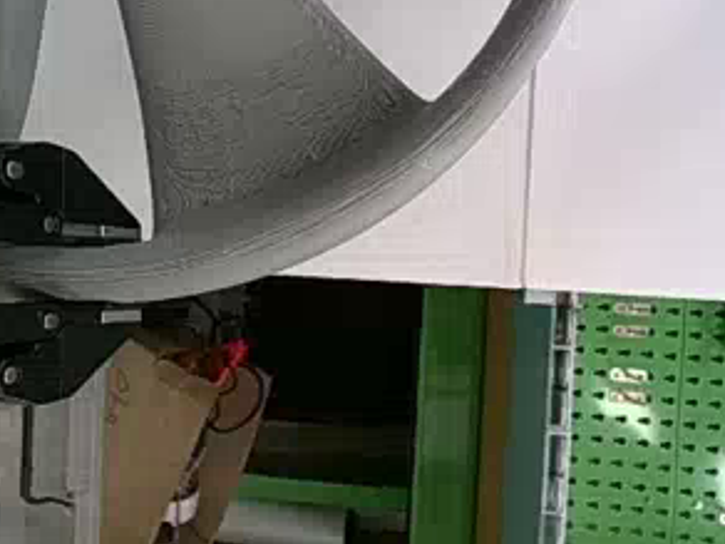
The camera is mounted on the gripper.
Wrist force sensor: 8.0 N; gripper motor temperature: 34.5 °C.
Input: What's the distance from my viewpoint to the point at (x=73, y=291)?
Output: 12.3 cm
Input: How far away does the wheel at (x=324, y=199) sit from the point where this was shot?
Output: 12.5 cm
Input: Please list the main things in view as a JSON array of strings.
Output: ["large grey curved object with a rounded rim", "black gripper jaws", "green perforated panel", "cardboard box", "green frame", "white panels"]
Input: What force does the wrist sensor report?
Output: 8.0 N
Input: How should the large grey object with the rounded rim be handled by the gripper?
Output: It should be held firmly by its rim and moved slowly so that it does not swing into its surroundings.
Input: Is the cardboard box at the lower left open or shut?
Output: The cardboard box is open, with its flaps spread apart.
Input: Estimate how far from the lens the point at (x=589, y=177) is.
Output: 37.1 cm
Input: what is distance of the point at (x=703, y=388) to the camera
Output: 117.3 cm
